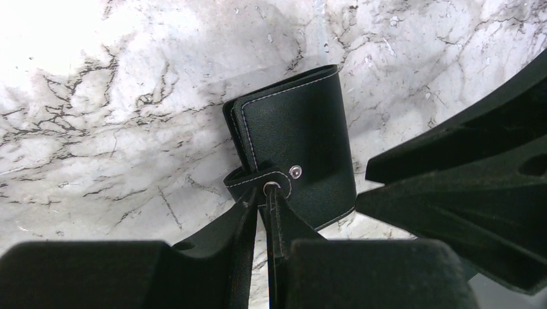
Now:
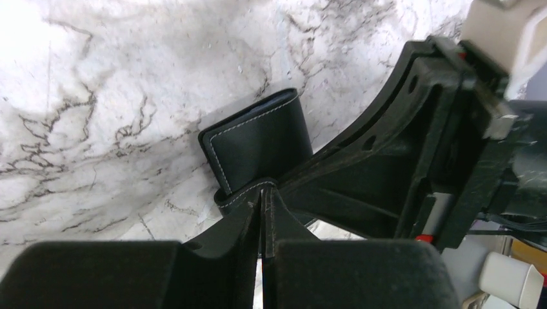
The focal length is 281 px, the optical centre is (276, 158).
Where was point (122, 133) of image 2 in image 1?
[143, 101]
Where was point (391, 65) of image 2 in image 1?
[451, 43]
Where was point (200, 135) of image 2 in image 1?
[226, 106]
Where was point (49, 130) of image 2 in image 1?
[71, 92]
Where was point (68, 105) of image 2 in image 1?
[89, 68]
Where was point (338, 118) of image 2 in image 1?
[383, 101]
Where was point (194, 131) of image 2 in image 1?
[218, 103]
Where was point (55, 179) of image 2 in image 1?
[77, 143]
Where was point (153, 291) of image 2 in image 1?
on the gripper
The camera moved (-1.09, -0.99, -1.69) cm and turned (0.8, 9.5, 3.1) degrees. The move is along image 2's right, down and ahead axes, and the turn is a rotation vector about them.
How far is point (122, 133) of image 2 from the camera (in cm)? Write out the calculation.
Same point in image 1: (143, 101)
Lens distortion: small
Corrected for the turn = (143, 101) rotated by (-0.8, -9.5, -3.1) degrees = (78, 109)
Disparity in x = 78 − 122 = -44 px
Pixels from centre = 78 − 276 = -198 px
Depth = (focal length × move right − pixels from centre × move ahead) ÷ disparity = (281 × (-1.09) − (-198) × (-1.69)) ÷ (-44) = (-306.29 − 334.62) ÷ (-44) = -640.91 ÷ (-44) = 14.6 cm
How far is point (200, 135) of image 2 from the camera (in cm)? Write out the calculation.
Same point in image 1: (226, 106)
Lens distortion: small
Corrected for the turn = (226, 106) rotated by (-0.8, -9.5, -3.1) degrees = (173, 112)
Disparity in x = 173 − 200 = -27 px
Pixels from centre = 173 − 276 = -103 px
Depth = (focal length × move right − pixels from centre × move ahead) ÷ disparity = (281 × (-1.09) − (-103) × (-1.69)) ÷ (-27) = (-306.29 − 174.07) ÷ (-27) = -480.36 ÷ (-27) = 17.8 cm
